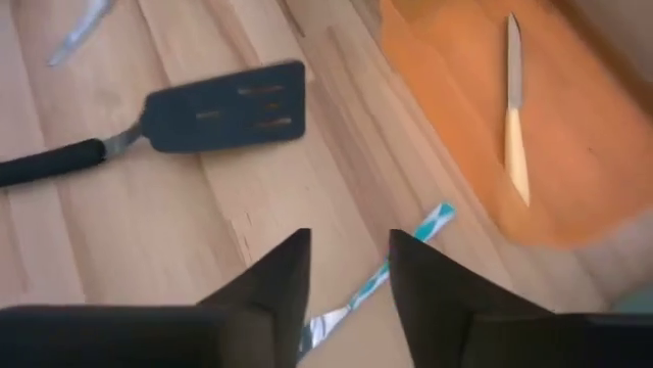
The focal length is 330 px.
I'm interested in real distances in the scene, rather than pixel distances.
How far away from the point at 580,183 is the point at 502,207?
84mm

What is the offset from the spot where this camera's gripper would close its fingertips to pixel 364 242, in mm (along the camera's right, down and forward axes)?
(25, 30, 175)

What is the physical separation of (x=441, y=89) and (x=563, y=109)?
0.368ft

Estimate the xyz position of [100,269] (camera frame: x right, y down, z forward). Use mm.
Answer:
(-199, 74, 293)

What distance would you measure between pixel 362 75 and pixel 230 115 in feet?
0.439

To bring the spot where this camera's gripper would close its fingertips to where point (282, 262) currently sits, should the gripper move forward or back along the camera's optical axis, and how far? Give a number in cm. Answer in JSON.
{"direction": "back", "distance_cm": 3.2}

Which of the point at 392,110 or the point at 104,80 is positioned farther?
the point at 104,80

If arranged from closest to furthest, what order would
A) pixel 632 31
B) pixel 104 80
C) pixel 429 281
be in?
1. pixel 429 281
2. pixel 632 31
3. pixel 104 80

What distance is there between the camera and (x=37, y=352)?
0.116 ft

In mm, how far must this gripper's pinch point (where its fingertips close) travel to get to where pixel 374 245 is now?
180

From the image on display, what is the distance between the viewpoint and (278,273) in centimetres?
7.2

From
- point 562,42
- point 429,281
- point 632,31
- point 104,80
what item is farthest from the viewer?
point 104,80

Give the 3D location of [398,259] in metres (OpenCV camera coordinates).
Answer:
(0.022, 0.021, 0.095)

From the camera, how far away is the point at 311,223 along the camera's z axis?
291mm

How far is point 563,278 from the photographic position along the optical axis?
0.266 m

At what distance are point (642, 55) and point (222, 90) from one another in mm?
370

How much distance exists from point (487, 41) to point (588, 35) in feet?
0.295

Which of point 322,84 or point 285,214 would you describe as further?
point 322,84

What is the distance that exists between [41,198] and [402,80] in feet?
1.199

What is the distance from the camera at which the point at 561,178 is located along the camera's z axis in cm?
28.6

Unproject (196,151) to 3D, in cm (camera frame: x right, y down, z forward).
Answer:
(-11.3, -3.1, 29.4)

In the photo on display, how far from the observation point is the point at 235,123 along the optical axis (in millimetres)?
308

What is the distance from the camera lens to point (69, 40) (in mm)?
358

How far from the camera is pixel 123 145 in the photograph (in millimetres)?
313

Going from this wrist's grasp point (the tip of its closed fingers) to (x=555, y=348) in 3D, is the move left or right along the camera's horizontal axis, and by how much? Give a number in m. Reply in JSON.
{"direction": "right", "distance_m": 0.018}

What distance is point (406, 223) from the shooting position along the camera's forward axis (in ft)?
0.938

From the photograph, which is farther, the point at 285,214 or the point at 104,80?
the point at 104,80
